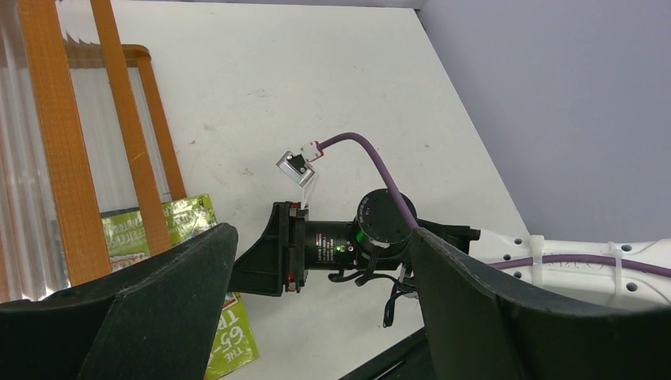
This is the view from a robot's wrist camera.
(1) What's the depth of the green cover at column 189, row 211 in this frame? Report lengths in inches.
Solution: 15.3 inches
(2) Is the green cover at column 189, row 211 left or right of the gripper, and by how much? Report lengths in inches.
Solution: left 6.3 inches
